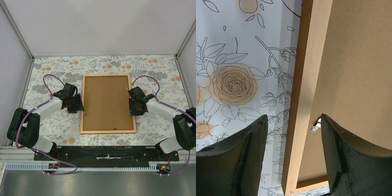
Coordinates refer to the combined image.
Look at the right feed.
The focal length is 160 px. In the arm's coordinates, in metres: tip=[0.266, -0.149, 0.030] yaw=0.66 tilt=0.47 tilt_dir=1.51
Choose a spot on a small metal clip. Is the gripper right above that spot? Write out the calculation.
Small metal clip: pixel (316, 127)
Going straight down, the gripper lands at: (291, 114)
Error right in the image ≈ 0.032 m
Error up in the image ≈ -0.029 m
Image right, in the arm's axes = (cos(yaw), sin(yaw)) = (cos(0.66), sin(0.66)) = (0.790, 0.613)
Image up, in the arm's axes = (-sin(yaw), cos(yaw)) = (-0.613, 0.790)
Move = error right × image right + error up × image up = 0.032 × (0.790, 0.613) + (-0.029) × (-0.613, 0.790) = (0.043, -0.003) m
Goal = tip + move = (0.266, -0.149) + (0.043, -0.003) = (0.309, -0.152) m
Distance to move = √(0.043² + (-0.003)²) = 0.043 m
Lined up (within 0.02 m)? 0.043 ≥ 0.02, so no
